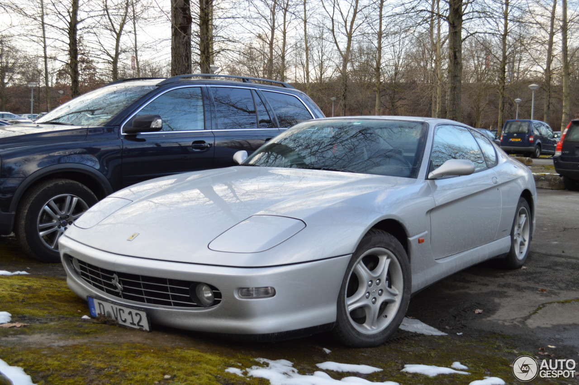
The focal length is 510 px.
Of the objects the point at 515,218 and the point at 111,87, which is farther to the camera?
the point at 111,87

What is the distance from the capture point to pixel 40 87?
5600 cm

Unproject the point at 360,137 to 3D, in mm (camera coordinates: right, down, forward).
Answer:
(558, -431, 4043)

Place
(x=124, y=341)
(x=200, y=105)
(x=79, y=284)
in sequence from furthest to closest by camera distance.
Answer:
(x=200, y=105)
(x=79, y=284)
(x=124, y=341)

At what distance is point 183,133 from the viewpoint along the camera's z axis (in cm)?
549

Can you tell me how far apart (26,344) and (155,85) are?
147 inches

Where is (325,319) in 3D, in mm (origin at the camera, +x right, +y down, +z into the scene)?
(185, 658, 2668)

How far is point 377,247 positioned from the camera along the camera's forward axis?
2.98 meters

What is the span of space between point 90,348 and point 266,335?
0.81 metres

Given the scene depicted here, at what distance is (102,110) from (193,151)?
3.35 feet

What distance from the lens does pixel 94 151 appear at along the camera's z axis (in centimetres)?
488

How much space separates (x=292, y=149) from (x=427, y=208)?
1268mm

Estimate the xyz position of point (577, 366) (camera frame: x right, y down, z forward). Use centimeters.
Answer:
(166, 100, 296)

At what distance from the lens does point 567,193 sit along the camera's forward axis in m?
11.3

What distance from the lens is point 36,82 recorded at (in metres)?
43.7

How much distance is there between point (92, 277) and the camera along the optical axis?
2928 millimetres

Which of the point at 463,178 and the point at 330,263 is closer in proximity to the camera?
the point at 330,263

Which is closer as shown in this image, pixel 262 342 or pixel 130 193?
pixel 262 342

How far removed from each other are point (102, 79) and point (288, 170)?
67.8 feet

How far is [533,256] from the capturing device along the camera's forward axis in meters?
5.68

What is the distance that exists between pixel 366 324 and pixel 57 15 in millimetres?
16750

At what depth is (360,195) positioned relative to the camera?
3.12 meters

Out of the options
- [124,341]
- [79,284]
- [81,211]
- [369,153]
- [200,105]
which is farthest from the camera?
[200,105]
